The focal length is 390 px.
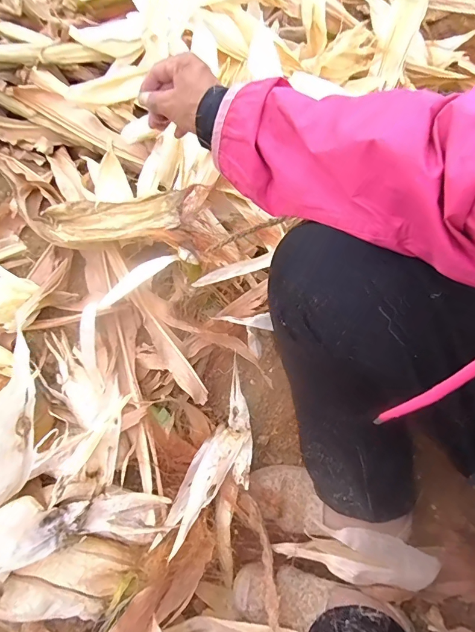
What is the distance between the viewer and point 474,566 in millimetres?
527

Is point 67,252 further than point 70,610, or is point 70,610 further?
point 67,252

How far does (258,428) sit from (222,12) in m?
0.724

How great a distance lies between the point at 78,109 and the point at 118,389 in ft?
1.786

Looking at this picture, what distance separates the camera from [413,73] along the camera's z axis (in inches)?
30.22

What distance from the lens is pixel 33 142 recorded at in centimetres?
81.0

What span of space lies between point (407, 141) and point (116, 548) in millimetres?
571

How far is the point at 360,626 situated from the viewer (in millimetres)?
422

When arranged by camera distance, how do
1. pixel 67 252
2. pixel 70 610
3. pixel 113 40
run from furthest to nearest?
1. pixel 113 40
2. pixel 67 252
3. pixel 70 610

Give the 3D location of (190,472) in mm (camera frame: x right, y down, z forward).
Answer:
(-66, 218, 535)

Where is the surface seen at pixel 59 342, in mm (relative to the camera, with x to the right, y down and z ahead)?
(-290, 44, 627)

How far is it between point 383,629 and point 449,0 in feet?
3.511

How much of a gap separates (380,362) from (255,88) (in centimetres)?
26.4

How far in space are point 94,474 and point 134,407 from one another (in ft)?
0.341

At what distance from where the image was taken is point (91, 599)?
507 mm

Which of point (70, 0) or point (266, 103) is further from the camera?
point (70, 0)

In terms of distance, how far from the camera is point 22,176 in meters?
0.711

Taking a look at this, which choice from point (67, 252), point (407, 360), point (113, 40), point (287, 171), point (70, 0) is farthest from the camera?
point (70, 0)

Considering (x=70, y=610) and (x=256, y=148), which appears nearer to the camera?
(x=256, y=148)

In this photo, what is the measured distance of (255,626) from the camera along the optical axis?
472 mm

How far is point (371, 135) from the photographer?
26.2 cm

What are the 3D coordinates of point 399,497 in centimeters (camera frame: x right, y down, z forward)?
(19.5, 21.8, 46.3)

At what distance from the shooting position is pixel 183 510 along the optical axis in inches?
20.46
